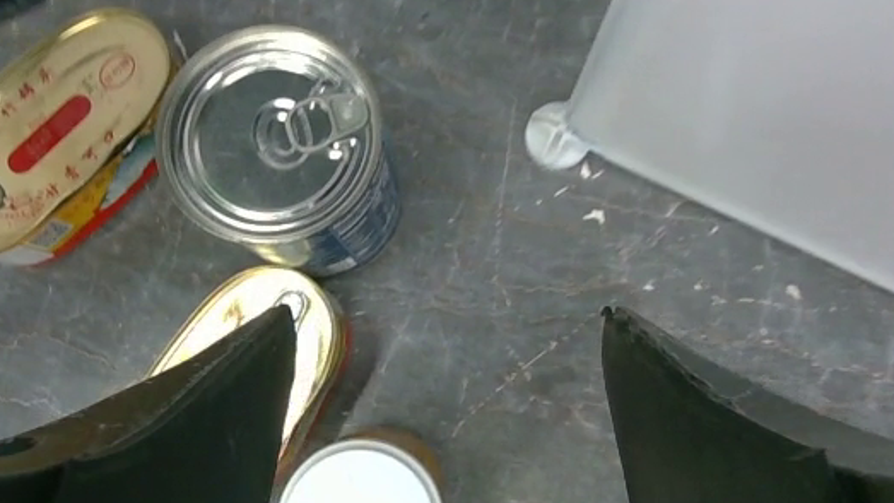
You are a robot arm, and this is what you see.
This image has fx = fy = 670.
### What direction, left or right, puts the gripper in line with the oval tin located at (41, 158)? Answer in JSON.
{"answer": "left"}

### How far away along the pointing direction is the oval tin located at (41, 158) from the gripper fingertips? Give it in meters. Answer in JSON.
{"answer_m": 0.158}

